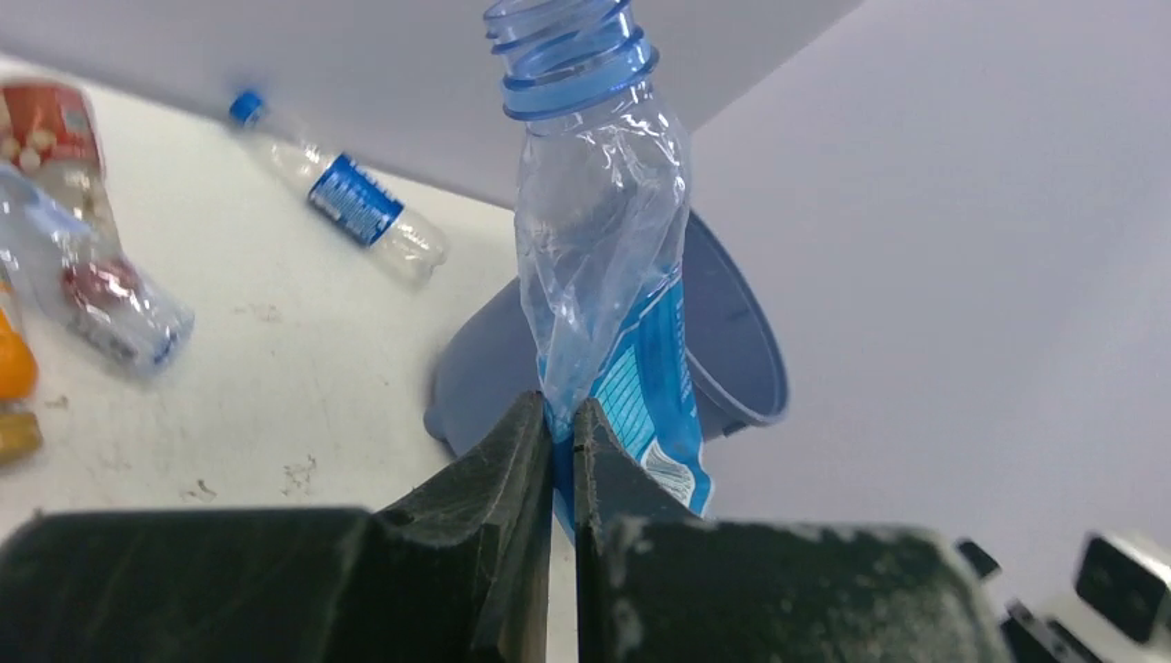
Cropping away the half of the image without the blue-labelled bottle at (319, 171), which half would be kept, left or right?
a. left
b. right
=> a
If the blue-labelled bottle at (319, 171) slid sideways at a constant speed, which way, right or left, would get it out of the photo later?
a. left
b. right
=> b
